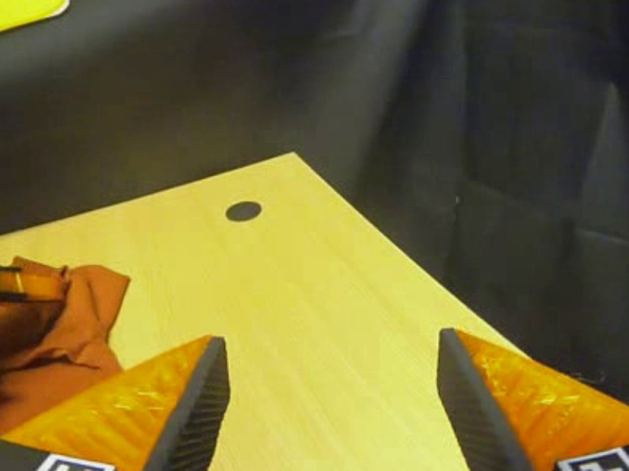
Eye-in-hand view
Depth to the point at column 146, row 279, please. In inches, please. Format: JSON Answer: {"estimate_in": 25.1}
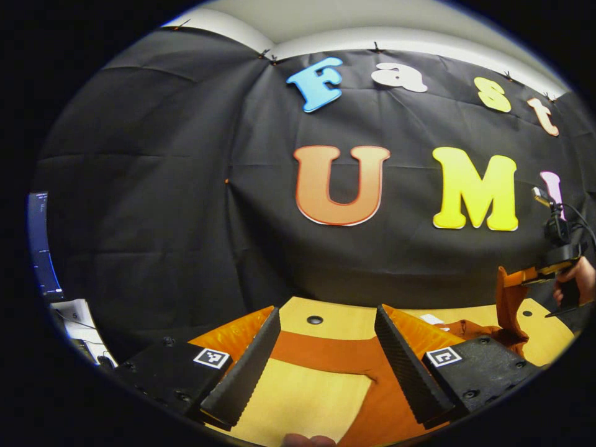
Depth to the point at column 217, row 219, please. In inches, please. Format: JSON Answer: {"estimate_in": 27.0}
